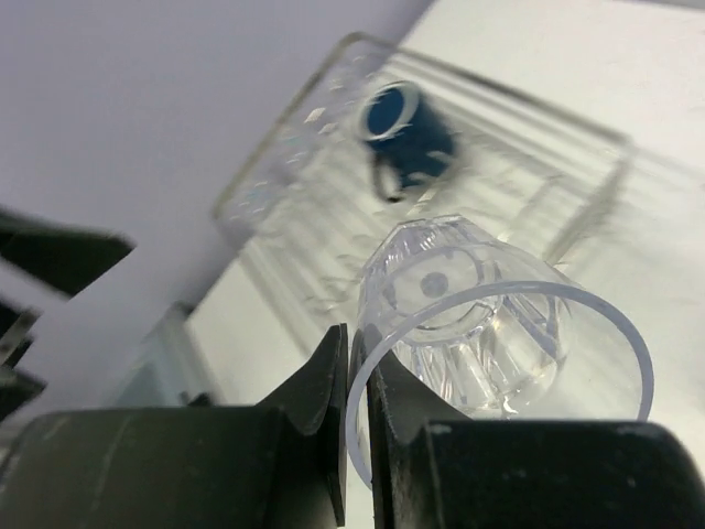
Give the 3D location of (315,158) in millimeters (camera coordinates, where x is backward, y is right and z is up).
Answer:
(-695, -73, 181)

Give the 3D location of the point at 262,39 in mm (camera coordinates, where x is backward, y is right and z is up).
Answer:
(-571, -131, 308)

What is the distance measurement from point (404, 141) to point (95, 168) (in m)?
0.406

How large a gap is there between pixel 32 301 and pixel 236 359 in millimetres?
303

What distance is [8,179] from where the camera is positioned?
51.5cm

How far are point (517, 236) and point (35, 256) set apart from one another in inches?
15.98

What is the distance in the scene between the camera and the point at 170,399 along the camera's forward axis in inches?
26.75

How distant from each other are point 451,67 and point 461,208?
0.218 meters

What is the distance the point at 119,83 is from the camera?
0.517 m

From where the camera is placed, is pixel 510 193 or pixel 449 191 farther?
pixel 449 191

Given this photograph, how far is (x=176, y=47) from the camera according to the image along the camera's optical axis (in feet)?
1.728

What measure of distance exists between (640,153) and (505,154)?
0.134 meters

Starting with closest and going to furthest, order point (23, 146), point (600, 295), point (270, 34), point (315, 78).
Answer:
point (600, 295), point (23, 146), point (270, 34), point (315, 78)

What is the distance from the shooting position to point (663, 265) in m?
0.361

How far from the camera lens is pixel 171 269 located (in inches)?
27.65

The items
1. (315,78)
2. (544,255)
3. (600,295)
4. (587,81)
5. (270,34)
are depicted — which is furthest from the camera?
(315,78)

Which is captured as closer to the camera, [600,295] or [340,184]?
[600,295]

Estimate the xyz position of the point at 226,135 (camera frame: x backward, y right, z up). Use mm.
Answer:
(-622, -194, 196)

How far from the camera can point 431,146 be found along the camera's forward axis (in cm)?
46.0

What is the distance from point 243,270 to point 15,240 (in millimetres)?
452

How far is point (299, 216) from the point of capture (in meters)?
0.665

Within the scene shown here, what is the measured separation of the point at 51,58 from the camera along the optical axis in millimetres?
471
